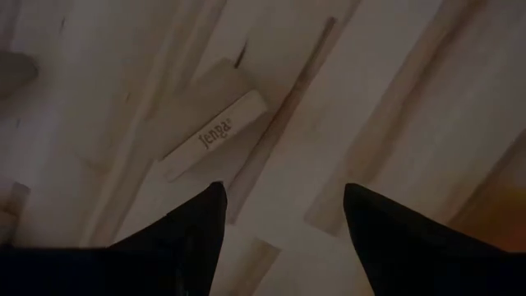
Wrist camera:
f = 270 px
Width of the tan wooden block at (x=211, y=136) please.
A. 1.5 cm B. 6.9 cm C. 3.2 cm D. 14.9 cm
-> A. 1.5 cm
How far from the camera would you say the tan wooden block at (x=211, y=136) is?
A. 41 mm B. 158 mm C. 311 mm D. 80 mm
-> B. 158 mm
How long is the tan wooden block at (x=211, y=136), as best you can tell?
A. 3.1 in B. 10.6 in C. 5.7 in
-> A. 3.1 in
